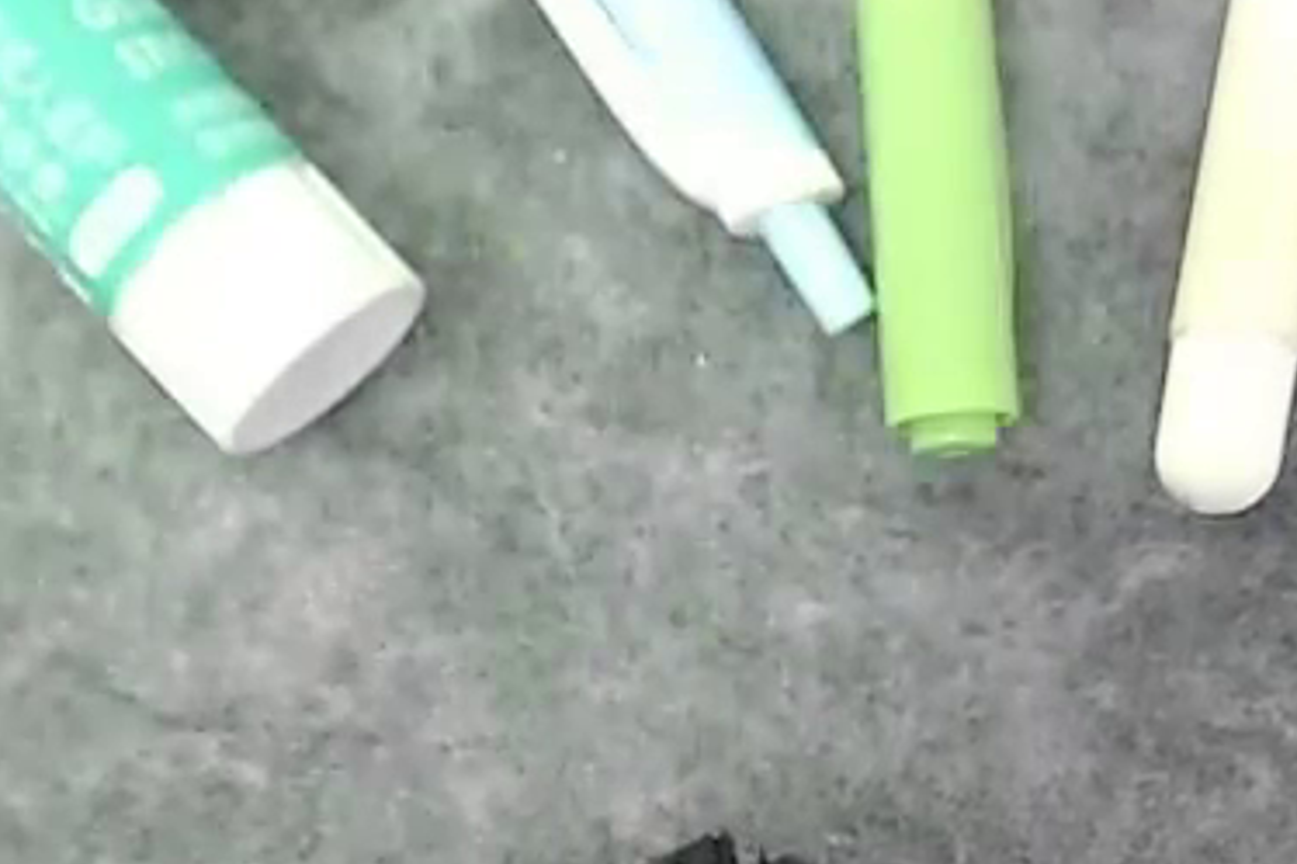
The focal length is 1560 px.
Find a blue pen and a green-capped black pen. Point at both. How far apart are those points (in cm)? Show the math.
Blue pen: at (639, 26), depth ≈ 13.4 cm
Green-capped black pen: at (934, 164), depth ≈ 13.1 cm
Gap across the image ≈ 2.8 cm
Depth gap = 13.4 − 13.1 = 0.3 cm
Straight-line distance = √(gap across the image² + depth gap²) = √(2.8² + 0.3²) = 2.8 cm
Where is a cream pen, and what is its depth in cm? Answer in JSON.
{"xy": [1281, 130], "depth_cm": 14.2}
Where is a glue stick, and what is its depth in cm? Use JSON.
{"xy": [71, 130], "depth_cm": 11.3}
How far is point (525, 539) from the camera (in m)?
0.134
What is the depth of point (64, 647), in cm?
12.7
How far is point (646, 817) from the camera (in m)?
0.134
